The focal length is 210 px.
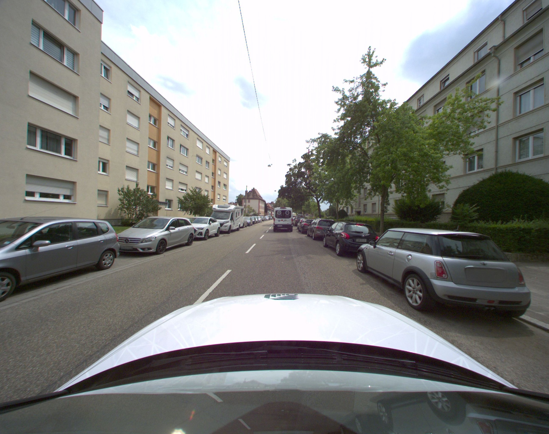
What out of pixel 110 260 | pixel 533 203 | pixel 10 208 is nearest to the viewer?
pixel 110 260

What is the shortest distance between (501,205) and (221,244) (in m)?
13.7

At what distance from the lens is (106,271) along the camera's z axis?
19.8 feet

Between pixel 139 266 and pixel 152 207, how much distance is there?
671 inches

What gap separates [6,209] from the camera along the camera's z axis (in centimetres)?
1024

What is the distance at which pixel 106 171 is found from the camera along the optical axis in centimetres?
1848

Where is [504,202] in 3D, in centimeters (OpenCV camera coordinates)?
(985, -56, 896)

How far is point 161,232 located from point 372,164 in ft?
38.4

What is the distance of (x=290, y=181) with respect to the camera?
3831cm

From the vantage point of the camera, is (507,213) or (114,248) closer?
(114,248)

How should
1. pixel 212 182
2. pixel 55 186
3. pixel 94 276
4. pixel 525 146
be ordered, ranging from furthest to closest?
pixel 212 182, pixel 525 146, pixel 55 186, pixel 94 276

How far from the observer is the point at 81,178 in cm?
1375

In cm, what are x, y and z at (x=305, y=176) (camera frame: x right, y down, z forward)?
(507, -728, 3825)

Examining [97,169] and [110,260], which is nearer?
[110,260]

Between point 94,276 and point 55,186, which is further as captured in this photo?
point 55,186

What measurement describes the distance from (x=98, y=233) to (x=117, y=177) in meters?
17.1

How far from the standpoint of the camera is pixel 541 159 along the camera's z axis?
1225cm

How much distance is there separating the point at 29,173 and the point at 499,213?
76.3ft

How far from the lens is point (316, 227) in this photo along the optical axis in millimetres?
14419

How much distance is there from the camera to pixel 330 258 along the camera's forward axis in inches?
304

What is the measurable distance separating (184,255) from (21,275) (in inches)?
177

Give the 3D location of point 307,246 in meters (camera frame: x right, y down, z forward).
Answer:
(1.55, 1.60, 11.01)

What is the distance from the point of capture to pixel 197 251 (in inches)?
367
